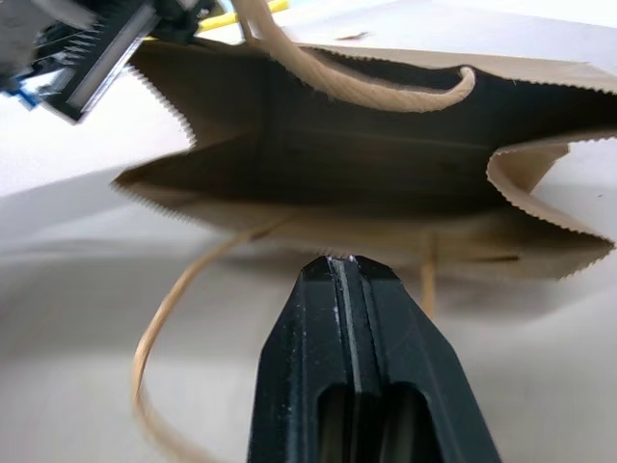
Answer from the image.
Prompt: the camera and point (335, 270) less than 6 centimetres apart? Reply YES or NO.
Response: NO

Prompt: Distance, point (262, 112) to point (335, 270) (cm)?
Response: roughly 15.7 centimetres

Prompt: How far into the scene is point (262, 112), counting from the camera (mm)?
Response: roughly 213 millimetres

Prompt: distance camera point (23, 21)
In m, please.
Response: roughly 0.166 metres

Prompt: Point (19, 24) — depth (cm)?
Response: roughly 16.7 centimetres

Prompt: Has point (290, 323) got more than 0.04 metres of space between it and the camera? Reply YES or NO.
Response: YES

